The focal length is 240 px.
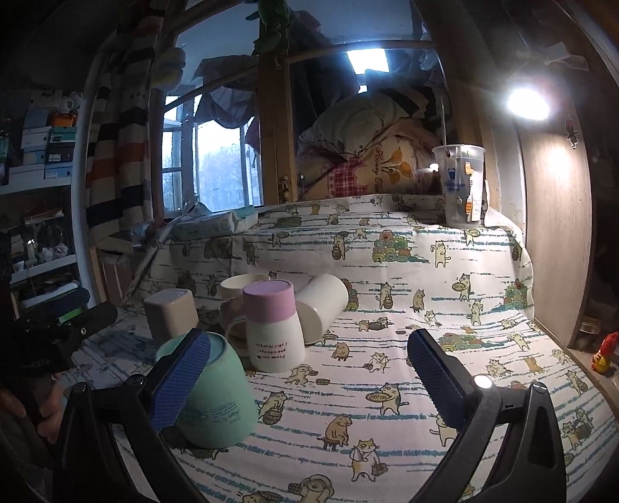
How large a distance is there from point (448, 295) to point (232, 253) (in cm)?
46.8

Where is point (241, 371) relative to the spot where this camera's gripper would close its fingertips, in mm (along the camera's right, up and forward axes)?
(-62, -61, 60)

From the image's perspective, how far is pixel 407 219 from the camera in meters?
0.497

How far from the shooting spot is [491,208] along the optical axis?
43.0cm

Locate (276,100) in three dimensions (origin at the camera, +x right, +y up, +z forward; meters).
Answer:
(-0.098, 0.473, 0.576)

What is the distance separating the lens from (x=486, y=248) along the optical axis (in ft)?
1.221

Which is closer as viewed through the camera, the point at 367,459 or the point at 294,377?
the point at 367,459

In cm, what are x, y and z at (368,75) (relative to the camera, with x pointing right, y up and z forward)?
(27.2, 85.7, 82.4)

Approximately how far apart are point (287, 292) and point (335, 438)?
0.561 ft

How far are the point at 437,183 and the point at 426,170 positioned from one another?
53 millimetres

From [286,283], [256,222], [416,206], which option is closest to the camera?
[286,283]

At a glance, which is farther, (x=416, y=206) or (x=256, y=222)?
(x=256, y=222)

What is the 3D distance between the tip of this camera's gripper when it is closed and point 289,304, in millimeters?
157

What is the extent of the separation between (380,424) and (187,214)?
69.4cm

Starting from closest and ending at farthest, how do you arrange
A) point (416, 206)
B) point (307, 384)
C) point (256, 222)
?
point (307, 384), point (416, 206), point (256, 222)

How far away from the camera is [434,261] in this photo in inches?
15.98

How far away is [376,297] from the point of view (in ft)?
1.446

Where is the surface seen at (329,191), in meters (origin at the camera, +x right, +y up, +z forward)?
(0.052, 0.189, 0.625)

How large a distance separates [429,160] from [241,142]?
1759 mm

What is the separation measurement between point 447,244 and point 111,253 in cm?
94.6

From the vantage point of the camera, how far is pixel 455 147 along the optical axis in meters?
0.338

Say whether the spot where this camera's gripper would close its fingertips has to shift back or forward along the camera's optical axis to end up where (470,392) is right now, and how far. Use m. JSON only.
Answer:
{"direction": "back", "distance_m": 0.073}

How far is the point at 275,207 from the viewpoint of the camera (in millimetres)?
620

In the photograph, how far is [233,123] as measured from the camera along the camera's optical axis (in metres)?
0.816

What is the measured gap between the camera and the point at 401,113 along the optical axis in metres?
0.529

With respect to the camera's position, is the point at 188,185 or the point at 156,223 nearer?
the point at 156,223

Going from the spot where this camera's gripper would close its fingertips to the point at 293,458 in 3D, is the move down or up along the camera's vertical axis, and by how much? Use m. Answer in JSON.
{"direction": "down", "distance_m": 0.132}
